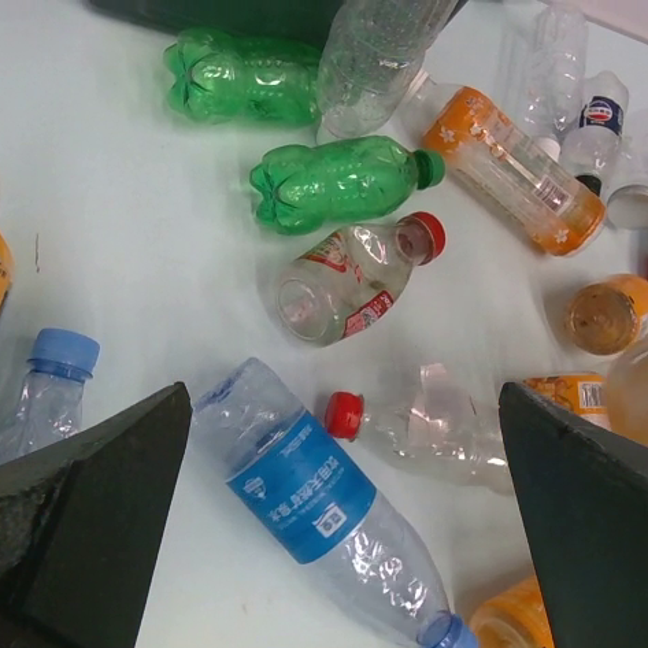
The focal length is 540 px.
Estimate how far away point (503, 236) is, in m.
0.500
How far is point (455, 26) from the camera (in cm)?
56.8
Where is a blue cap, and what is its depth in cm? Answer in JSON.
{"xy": [448, 637], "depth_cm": 31.9}
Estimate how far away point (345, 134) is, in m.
0.403
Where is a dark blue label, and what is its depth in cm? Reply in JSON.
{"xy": [306, 489], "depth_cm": 28.5}
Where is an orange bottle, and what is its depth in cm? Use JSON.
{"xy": [510, 626], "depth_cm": 33.3}
